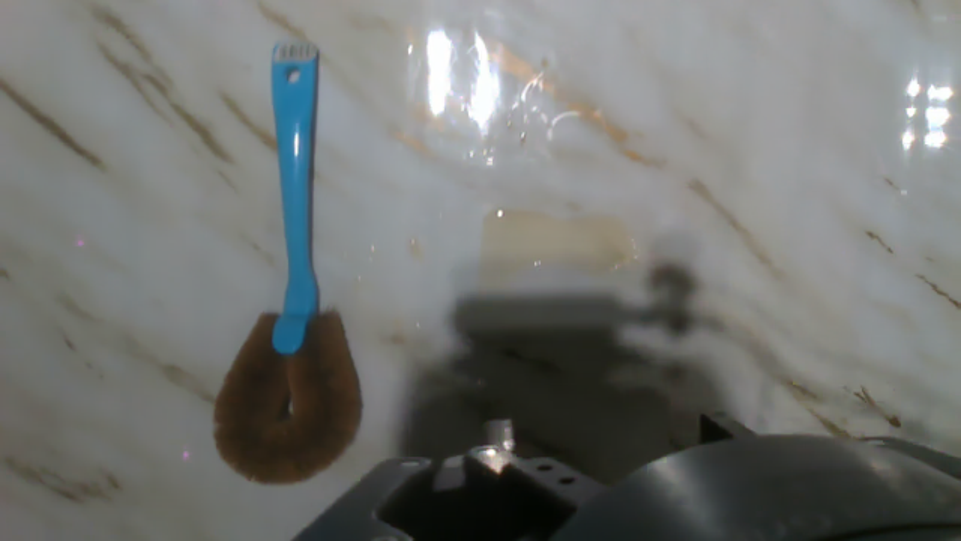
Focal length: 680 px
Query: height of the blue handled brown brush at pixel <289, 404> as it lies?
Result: about 0.040 m
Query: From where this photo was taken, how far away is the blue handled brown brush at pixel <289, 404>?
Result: about 0.394 m
